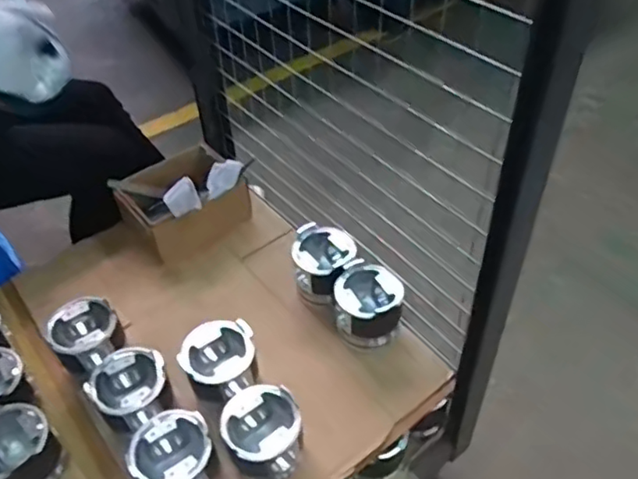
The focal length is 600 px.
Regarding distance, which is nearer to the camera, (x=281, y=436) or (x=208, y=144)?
(x=281, y=436)

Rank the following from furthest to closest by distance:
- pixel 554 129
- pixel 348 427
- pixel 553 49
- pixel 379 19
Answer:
1. pixel 379 19
2. pixel 348 427
3. pixel 554 129
4. pixel 553 49

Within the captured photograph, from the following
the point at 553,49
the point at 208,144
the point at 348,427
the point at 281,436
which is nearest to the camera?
the point at 553,49

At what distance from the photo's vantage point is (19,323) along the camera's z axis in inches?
38.56

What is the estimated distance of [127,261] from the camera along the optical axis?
1050 millimetres

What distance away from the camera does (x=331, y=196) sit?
155.8cm

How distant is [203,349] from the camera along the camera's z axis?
2.798 ft

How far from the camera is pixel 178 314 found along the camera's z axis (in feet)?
3.31

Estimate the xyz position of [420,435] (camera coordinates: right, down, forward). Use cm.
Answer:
(15.7, 30.2, 92.8)

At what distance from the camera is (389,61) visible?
214.2 cm

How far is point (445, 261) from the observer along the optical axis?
1.71 metres

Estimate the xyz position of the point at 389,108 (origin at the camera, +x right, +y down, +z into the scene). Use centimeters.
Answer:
(24.8, -46.0, 212.0)

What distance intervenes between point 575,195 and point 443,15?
2.663 feet

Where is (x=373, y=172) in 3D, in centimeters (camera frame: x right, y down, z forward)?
(19.1, -23.8, 212.3)

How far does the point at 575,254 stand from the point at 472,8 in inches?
38.38

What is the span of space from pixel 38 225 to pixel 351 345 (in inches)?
42.33

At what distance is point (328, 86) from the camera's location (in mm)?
2213

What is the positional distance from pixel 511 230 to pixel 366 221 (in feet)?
3.17

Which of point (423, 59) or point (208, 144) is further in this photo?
point (423, 59)

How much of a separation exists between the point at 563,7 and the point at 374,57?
1787 mm

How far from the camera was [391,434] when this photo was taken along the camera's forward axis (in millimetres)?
839

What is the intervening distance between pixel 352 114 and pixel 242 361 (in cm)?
146.0

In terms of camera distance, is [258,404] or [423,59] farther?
[423,59]
